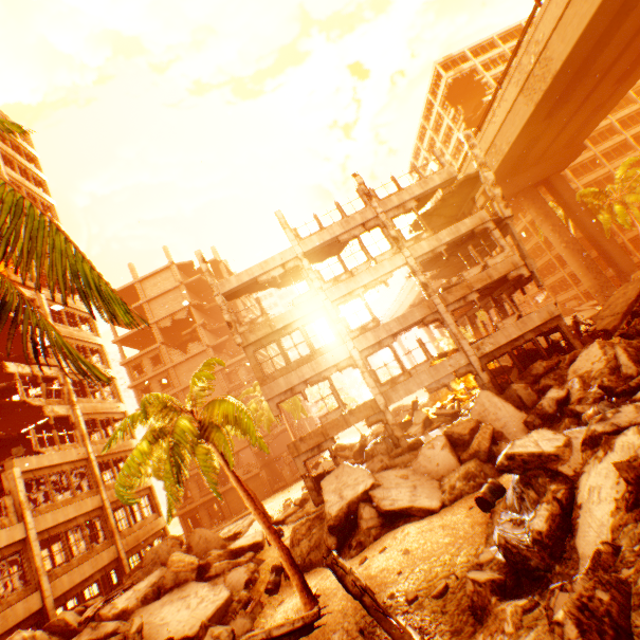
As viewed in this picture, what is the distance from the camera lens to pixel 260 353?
141ft

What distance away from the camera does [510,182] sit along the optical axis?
32.2m

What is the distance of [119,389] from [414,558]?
86.4 ft

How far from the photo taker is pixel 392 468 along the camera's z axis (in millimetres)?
14399

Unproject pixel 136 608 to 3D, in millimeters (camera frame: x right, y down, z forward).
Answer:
(-7340, 11607, 13771)

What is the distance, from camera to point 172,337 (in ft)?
152

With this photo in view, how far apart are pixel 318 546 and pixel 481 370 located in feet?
34.9

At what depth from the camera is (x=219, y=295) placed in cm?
1834

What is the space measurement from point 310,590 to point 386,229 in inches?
635

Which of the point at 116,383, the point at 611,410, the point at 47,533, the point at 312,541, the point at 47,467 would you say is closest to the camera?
the point at 611,410

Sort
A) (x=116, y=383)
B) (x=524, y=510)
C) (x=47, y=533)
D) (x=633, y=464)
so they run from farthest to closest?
(x=116, y=383), (x=47, y=533), (x=524, y=510), (x=633, y=464)

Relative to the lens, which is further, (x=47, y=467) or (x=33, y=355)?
(x=33, y=355)

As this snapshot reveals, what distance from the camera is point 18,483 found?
16.5 m

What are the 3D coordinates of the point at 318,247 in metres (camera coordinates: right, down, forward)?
(-0.03, -4.07, 18.84)

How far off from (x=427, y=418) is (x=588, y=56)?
82.8 ft

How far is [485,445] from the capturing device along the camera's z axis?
12134 mm

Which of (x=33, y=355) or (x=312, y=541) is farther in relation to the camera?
(x=33, y=355)

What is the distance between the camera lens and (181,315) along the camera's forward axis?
43.0 m

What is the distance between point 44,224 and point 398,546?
36.9ft

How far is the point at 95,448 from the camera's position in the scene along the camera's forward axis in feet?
73.0

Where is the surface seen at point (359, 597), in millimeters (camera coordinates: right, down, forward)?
(915, 6391, 7789)

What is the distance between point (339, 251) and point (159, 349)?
3093 centimetres

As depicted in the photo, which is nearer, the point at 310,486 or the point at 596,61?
the point at 310,486
